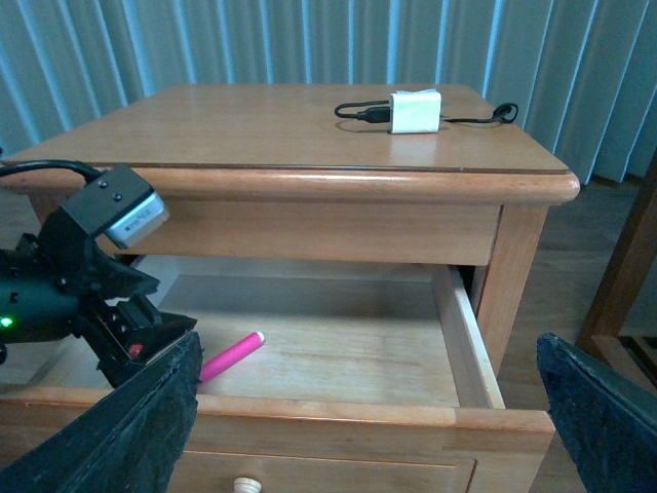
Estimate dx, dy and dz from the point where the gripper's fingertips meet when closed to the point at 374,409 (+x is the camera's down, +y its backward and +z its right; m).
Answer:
(0.074, -0.148, 0.020)

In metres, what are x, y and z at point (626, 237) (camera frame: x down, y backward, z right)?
(-0.024, -0.702, 0.516)

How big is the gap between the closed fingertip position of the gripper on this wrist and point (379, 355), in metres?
0.332

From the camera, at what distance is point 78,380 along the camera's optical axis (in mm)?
336

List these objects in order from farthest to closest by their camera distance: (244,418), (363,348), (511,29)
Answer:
(511,29), (363,348), (244,418)

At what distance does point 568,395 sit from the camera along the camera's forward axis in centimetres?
8.6

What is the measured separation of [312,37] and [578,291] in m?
1.114

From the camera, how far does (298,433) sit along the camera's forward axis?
0.825 feet

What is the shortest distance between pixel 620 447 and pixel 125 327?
0.272 metres

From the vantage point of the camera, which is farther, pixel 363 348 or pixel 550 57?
pixel 550 57

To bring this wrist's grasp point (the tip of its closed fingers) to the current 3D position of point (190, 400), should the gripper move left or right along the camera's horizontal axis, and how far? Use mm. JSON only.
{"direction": "left", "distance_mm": 40}

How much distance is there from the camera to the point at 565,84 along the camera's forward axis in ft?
4.722

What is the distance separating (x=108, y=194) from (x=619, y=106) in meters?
1.815

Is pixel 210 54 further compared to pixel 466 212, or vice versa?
pixel 210 54

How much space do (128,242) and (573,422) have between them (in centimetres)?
25.1

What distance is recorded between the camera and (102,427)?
0.069m

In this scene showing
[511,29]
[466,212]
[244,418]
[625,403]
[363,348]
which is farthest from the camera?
[511,29]

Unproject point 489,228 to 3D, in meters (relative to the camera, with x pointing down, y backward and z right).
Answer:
(-0.020, -0.350, 0.137)

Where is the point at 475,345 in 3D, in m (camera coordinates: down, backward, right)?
(0.079, -0.341, 0.123)

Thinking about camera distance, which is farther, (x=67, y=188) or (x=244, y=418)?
(x=67, y=188)

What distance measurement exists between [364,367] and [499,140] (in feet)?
0.840

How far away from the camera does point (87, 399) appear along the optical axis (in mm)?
262

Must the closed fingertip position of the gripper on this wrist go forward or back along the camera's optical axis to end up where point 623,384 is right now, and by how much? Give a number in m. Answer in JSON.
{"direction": "back", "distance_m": 0.023}

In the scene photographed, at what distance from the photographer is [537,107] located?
1516mm

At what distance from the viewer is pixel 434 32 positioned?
134.3 centimetres

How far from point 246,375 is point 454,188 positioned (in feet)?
0.858

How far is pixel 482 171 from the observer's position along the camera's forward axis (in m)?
0.325
